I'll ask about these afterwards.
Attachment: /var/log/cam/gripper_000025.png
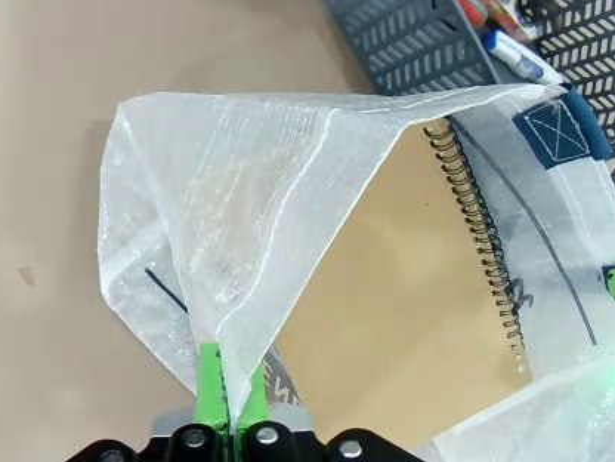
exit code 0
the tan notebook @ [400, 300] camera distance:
29.0cm
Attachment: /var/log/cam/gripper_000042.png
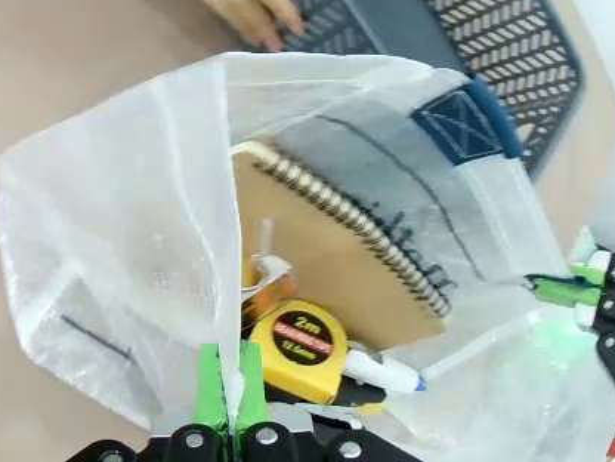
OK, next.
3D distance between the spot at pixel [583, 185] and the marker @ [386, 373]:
47.5cm
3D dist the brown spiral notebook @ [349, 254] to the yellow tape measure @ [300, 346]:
6.8cm
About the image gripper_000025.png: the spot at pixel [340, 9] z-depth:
38.4cm
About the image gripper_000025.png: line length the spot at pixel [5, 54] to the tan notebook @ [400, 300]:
29.0cm
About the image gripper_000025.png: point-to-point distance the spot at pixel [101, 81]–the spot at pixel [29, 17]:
6.9cm
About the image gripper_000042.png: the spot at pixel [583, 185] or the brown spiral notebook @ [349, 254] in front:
the brown spiral notebook @ [349, 254]
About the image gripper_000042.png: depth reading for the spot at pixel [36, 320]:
29.6cm
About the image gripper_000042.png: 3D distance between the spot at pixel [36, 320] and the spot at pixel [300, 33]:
24.5cm
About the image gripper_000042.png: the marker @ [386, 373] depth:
34.6cm
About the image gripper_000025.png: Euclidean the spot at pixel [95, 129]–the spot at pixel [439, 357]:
25.7cm
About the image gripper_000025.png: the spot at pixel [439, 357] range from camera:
30.1cm
